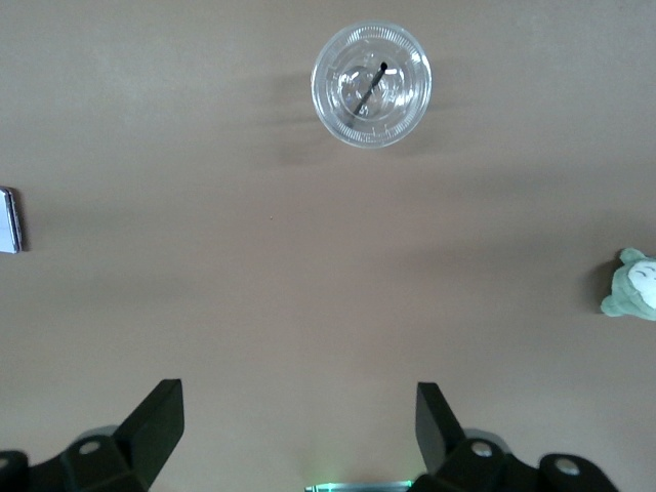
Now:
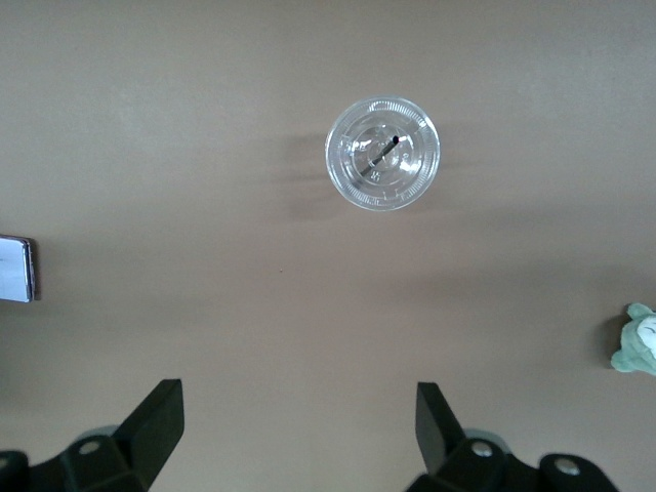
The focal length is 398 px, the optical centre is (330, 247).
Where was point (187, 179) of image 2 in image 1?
[170, 123]
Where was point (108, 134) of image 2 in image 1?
[84, 75]
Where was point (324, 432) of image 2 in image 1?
[317, 378]
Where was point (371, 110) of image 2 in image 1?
[359, 37]
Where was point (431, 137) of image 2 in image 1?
[422, 67]
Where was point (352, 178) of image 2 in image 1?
[339, 114]
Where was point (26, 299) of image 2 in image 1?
[13, 251]
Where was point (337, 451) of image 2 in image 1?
[331, 396]
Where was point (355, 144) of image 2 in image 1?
[342, 76]
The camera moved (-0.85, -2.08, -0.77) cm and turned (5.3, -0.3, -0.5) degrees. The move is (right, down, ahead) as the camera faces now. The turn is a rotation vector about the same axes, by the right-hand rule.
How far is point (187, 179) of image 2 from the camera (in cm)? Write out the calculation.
In image 1: (170, 123)
Lens distortion: small
With the camera's turn undone = (170, 123) rotated by (-5.3, 0.3, 0.5) degrees = (177, 161)
Parallax in y = 161 - 179 = -18 px
Pixels from centre = 161 - 247 = -86 px
Depth = (focal length * move down - pixels from centre * move ahead) / parallax = (398 * (-2.08) - (-86) * (-0.77)) / (-18) = (-827.84 - 66.22) / (-18) = -894.06 / (-18) = 49.7 cm
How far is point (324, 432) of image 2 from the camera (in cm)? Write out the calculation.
In image 1: (317, 378)
Lens distortion: small
With the camera's turn undone = (317, 378) rotated by (-5.3, 0.3, 0.5) degrees = (317, 420)
Parallax in y = 420 - 432 = -12 px
Pixels from centre = 420 - 247 = 173 px
Depth = (focal length * move down - pixels from centre * move ahead) / parallax = (398 * (-2.08) - 173 * (-0.77)) / (-12) = (-827.84 - (-133.21)) / (-12) = -694.63 / (-12) = 57.9 cm
